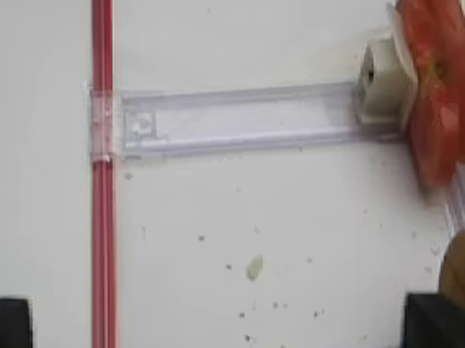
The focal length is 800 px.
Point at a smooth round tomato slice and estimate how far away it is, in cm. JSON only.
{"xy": [433, 121], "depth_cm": 34.5}
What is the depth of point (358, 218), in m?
0.374
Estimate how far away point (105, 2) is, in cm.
44.1
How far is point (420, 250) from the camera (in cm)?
36.6
